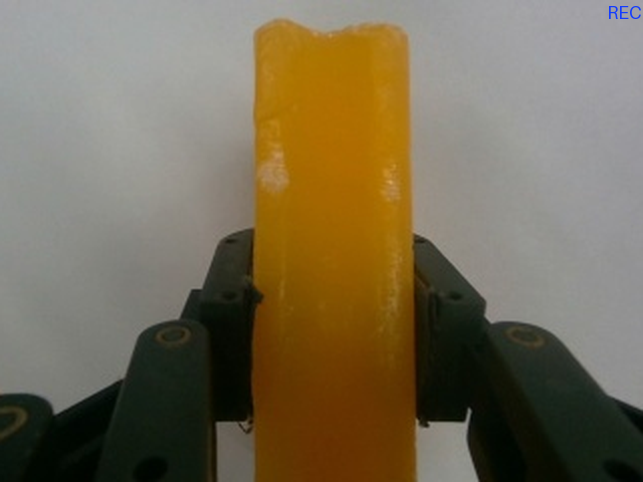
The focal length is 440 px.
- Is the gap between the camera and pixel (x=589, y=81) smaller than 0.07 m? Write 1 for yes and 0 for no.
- 0
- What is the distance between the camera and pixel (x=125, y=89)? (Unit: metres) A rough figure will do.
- 0.14 m
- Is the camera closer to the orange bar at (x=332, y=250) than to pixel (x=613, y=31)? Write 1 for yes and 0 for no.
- 1
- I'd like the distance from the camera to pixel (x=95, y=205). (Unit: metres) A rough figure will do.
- 0.14 m
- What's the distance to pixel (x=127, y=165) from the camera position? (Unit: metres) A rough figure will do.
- 0.14 m
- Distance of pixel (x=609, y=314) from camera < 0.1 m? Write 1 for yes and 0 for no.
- 0
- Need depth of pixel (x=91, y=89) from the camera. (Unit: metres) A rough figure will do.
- 0.14 m
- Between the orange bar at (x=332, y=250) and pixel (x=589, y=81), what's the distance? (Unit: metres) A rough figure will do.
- 0.13 m
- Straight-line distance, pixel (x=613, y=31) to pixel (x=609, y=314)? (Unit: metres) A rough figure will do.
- 0.10 m
